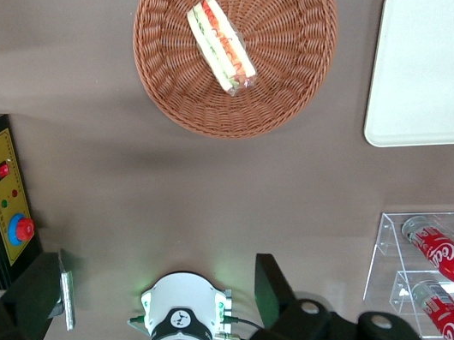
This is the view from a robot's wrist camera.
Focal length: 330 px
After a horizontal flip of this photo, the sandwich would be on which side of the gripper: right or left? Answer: left
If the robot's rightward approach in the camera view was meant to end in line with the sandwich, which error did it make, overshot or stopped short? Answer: stopped short
